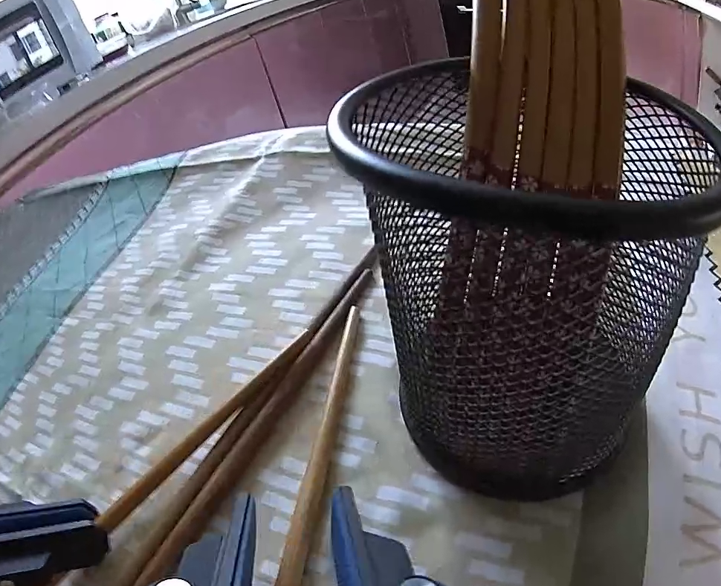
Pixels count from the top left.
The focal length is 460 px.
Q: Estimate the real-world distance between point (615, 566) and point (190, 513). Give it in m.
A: I get 0.131 meters.
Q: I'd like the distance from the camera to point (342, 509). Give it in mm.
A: I'd say 99 millimeters.
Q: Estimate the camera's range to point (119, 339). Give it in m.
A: Its depth is about 0.203 meters.
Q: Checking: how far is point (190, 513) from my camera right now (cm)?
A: Around 12.4 centimeters.
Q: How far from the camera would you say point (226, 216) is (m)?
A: 0.257 meters or so.
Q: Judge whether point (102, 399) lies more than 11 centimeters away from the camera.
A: Yes
